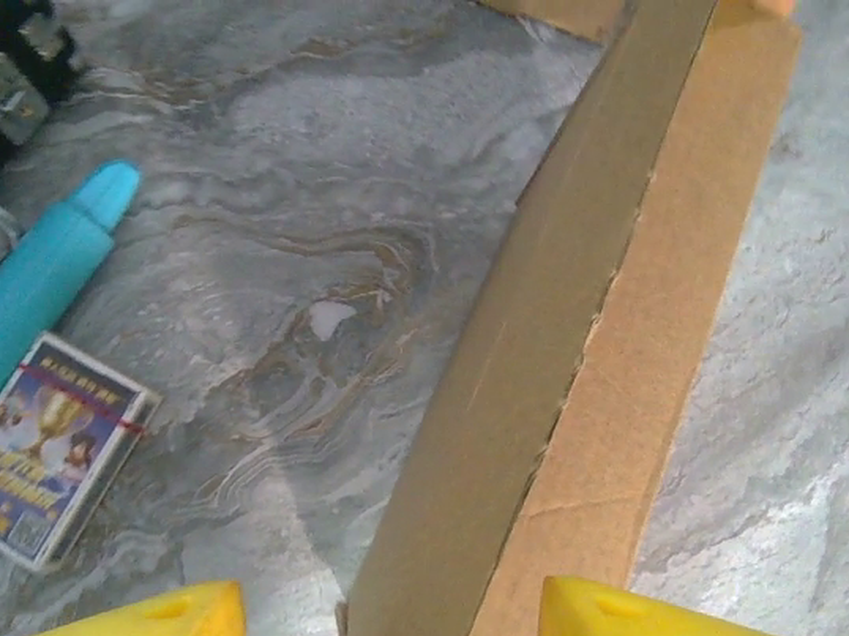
If someone slid the small printed card box near (40,450) over to the turquoise pen near (3,338), would it travel up or down in the frame? up
Is the small printed card box near (40,450) to the right of the gripper? no
If I jog the gripper right, will it be heading toward the turquoise pen near (3,338)? no
